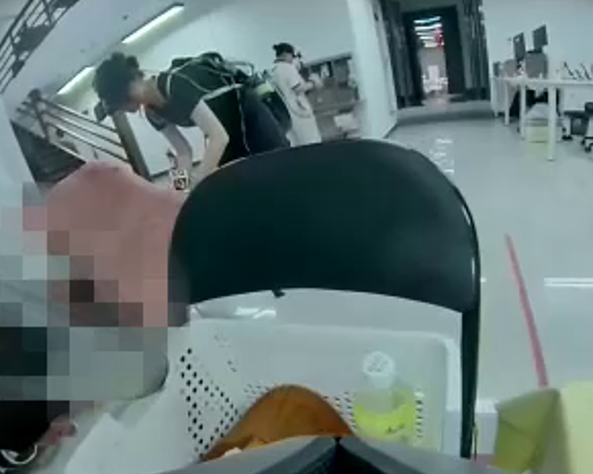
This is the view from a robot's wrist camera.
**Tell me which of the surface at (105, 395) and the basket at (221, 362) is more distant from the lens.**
The more distant is the basket at (221, 362).

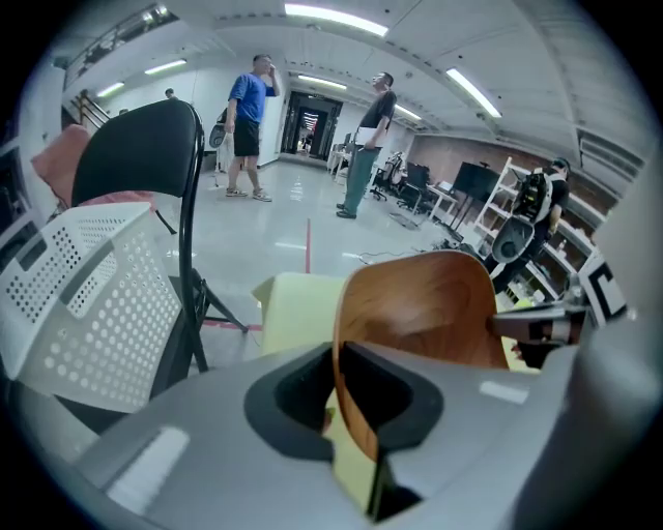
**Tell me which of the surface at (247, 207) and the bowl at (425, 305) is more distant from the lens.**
The more distant is the surface at (247, 207).

